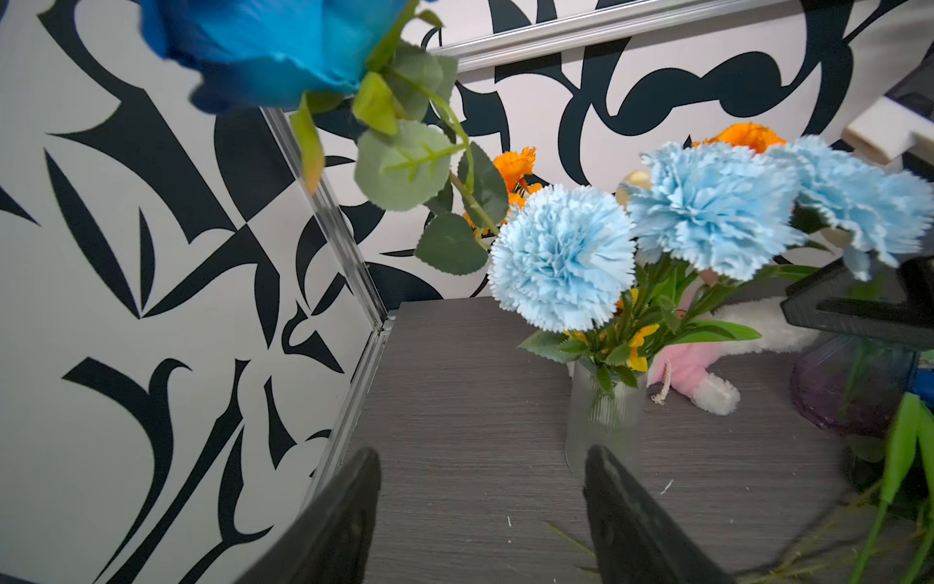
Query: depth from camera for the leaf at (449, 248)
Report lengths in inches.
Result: 5.6 inches
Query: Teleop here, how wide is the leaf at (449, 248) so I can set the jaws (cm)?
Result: 2.3 centimeters
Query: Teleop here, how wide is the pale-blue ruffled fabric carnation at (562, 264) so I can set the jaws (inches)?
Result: 2.5 inches
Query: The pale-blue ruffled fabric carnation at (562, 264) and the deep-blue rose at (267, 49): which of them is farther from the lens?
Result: The pale-blue ruffled fabric carnation
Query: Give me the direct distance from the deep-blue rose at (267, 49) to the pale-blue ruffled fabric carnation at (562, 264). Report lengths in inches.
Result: 4.7 inches
